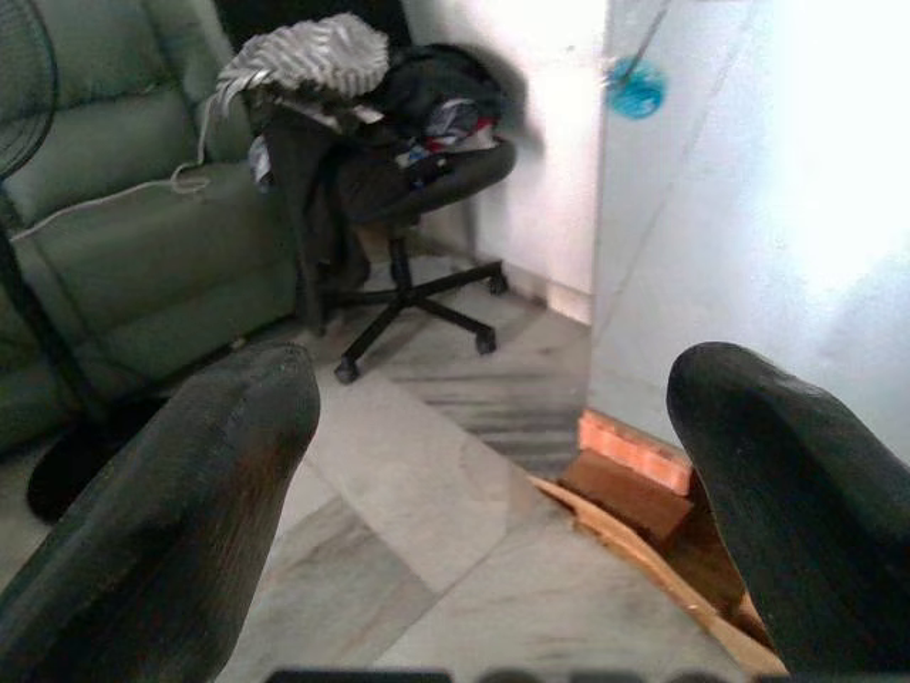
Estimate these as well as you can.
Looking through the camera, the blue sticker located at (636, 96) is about 62.6 centimetres away.
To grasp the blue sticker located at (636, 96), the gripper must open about 6.3 centimetres.
